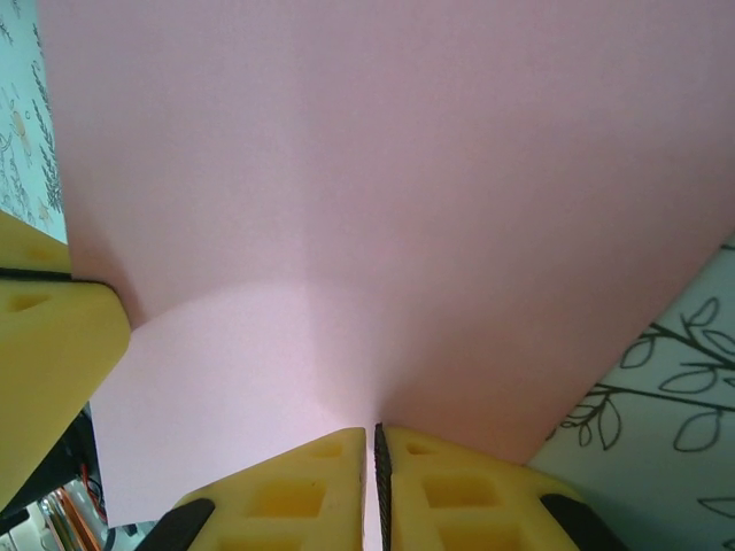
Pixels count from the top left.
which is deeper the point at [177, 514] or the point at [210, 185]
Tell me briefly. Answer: The point at [210, 185] sits farther back.
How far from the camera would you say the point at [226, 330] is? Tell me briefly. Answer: About 9.5 centimetres from the camera.
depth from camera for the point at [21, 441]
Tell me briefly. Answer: The point at [21, 441] sits about 7.4 centimetres away.
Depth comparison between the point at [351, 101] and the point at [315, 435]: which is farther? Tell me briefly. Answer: The point at [315, 435] is more distant.
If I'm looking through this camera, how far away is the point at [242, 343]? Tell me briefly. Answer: Its depth is about 9.5 centimetres.
